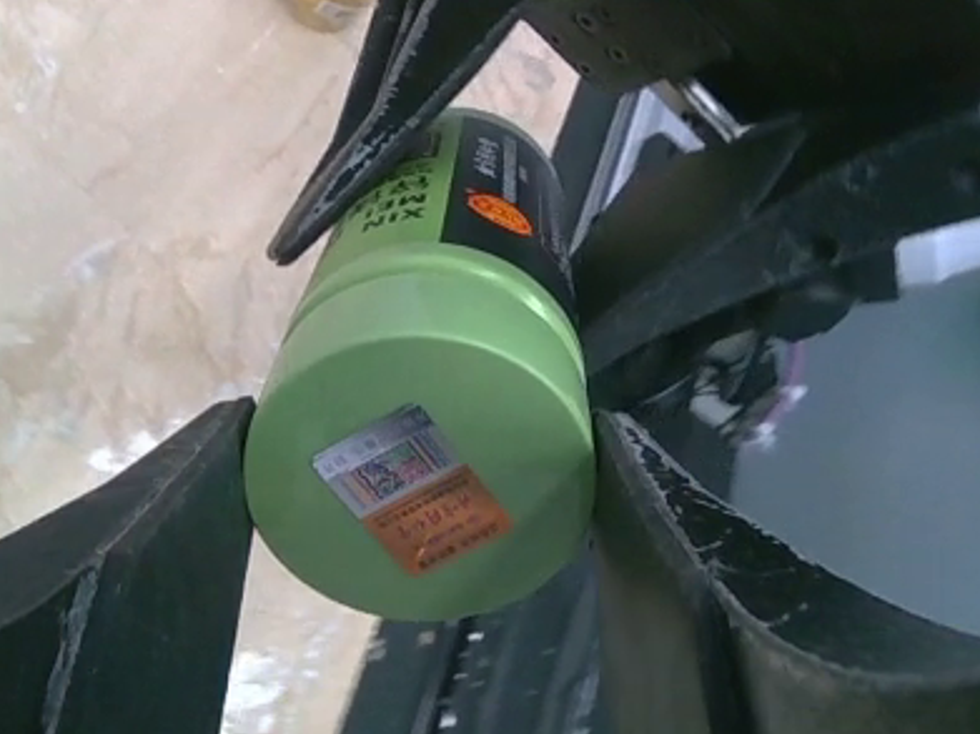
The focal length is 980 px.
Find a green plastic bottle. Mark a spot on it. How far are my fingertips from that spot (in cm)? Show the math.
Where the fingertips would meet: at (420, 432), depth ≈ 14.8 cm
Green plastic bottle: at (417, 462), depth ≈ 13.2 cm
Ahead = object depth − fingertip depth = 13.2 − 14.8 = -1.6 cm
Right of the fingertips ≈ 0.0 cm
Down from the fingertips ≈ 0.1 cm
Straight-line distance = √(ahead² + right² + down²) = √((-1.6)² + 0.0² + 0.1²) = 1.6 cm
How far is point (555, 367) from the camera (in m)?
0.134
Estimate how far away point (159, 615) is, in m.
0.099
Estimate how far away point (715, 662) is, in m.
0.076
